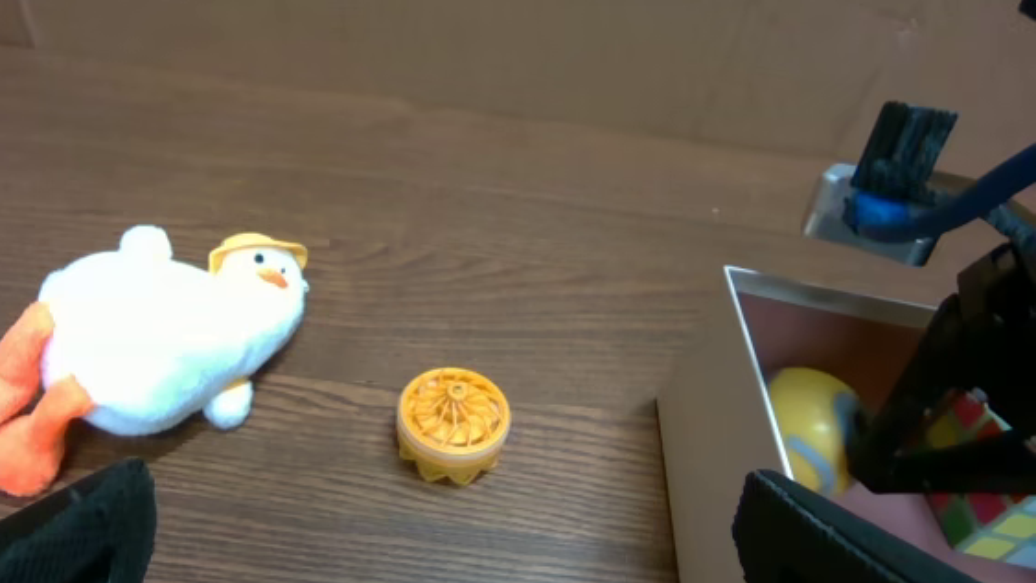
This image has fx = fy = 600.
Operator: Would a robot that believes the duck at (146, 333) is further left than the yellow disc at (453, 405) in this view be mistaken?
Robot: no
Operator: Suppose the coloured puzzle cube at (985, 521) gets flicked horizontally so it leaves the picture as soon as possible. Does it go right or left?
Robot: right
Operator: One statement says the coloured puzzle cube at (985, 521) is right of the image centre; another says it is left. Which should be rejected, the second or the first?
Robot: the second
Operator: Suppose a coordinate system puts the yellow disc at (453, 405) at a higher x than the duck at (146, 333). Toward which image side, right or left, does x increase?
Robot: right
